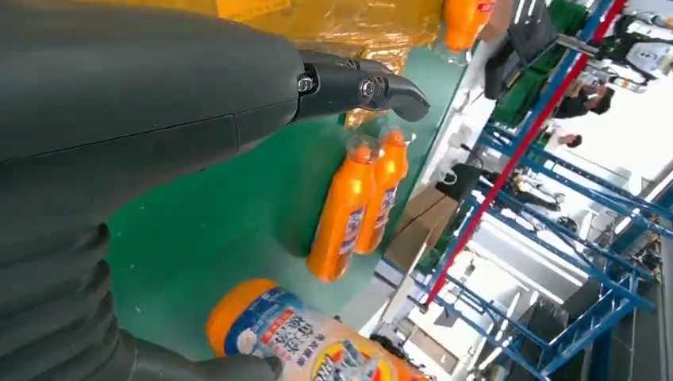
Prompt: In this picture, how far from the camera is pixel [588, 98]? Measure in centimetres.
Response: 333.2

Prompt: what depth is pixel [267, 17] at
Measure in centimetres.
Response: 30.0

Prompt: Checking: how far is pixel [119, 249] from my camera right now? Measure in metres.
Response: 0.303

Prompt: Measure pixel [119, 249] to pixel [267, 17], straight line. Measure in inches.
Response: 9.7

